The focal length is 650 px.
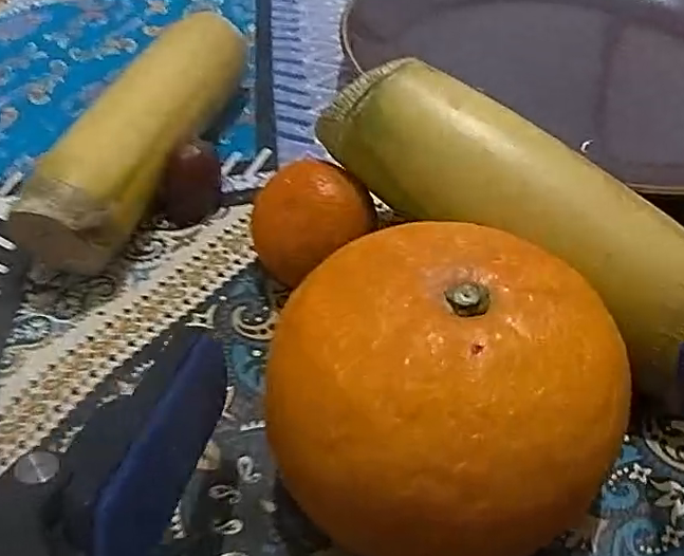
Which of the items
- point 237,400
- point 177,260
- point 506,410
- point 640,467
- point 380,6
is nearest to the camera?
point 506,410

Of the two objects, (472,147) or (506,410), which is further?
(472,147)

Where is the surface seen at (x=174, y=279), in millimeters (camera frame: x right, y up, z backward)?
(-46, -1, -176)

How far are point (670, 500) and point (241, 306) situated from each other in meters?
0.11

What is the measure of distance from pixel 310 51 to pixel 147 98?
0.09 metres

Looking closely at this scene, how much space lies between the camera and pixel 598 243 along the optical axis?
0.425 feet

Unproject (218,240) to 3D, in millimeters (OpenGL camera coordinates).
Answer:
(-36, 10, -188)

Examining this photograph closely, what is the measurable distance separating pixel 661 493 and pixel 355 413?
7.7 centimetres

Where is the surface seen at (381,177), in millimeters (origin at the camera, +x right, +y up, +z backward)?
(9, 24, -154)

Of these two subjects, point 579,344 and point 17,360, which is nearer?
point 579,344

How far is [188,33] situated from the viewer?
21.2 centimetres

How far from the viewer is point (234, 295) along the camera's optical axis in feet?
0.57

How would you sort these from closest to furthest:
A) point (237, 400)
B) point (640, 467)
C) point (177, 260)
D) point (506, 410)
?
1. point (506, 410)
2. point (640, 467)
3. point (237, 400)
4. point (177, 260)

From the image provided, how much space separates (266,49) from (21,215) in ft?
0.47

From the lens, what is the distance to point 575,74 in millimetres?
233

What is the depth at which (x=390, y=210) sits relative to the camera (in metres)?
0.16

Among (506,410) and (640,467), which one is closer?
(506,410)

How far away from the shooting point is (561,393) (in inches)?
3.63

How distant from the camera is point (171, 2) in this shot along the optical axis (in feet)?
0.95

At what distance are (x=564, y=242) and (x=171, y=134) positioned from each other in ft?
0.39

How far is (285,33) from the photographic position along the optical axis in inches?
10.68

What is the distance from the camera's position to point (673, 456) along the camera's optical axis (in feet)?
0.42

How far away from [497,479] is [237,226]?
0.12 m
